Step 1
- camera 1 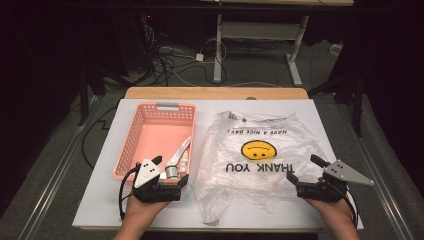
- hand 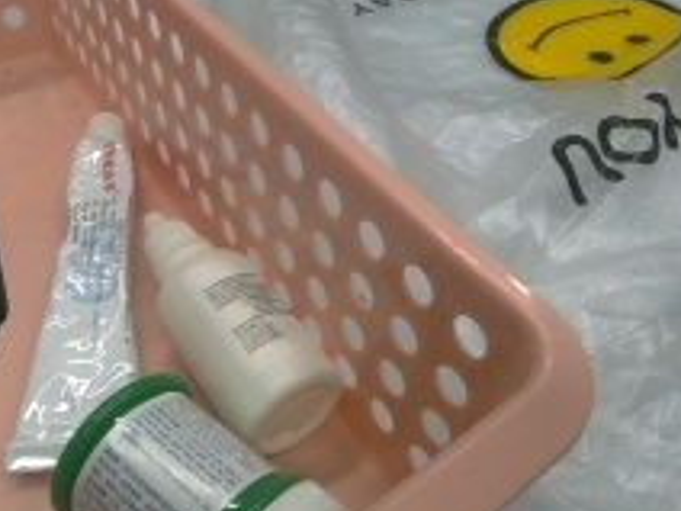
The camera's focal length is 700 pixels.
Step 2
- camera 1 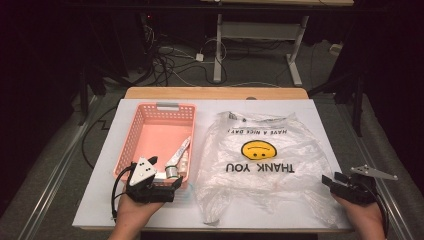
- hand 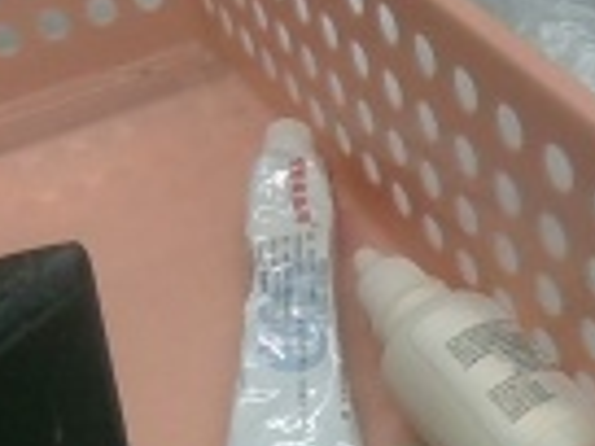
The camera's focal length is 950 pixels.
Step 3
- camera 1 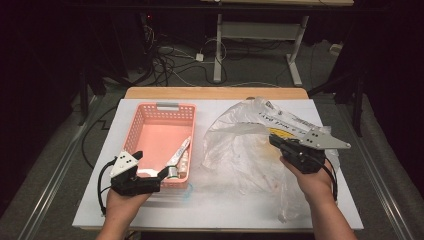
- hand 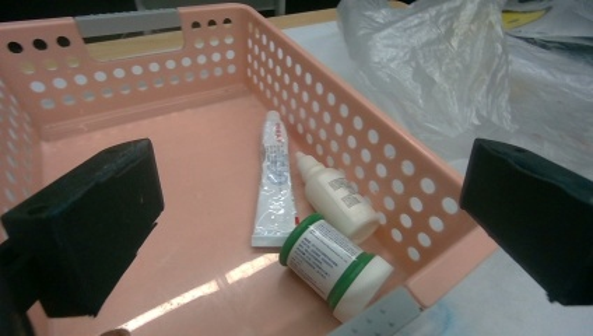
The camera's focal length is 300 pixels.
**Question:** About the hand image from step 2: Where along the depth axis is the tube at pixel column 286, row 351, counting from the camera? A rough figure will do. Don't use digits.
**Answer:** Eight inches

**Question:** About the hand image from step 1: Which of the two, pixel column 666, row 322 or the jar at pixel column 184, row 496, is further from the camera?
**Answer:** Pixel column 666, row 322

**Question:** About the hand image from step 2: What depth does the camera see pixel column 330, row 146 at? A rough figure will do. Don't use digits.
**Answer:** Eleven inches

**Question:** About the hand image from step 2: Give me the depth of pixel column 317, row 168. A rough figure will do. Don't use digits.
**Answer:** Ten inches

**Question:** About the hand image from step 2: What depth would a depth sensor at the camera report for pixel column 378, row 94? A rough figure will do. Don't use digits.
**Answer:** Nine inches

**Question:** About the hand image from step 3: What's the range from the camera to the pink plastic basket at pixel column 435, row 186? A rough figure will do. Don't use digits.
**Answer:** Six inches

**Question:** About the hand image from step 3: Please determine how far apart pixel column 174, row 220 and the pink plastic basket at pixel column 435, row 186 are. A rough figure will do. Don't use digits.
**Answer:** Seven inches

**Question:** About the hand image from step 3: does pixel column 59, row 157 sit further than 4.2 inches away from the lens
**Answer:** Yes

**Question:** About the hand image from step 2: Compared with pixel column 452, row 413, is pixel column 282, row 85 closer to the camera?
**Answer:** No

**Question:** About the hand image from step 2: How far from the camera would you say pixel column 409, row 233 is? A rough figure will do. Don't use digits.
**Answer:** Nine inches

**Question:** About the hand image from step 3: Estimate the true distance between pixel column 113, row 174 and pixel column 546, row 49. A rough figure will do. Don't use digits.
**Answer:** Twenty-five inches

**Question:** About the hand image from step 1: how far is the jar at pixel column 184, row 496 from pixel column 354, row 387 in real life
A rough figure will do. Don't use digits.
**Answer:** Two inches

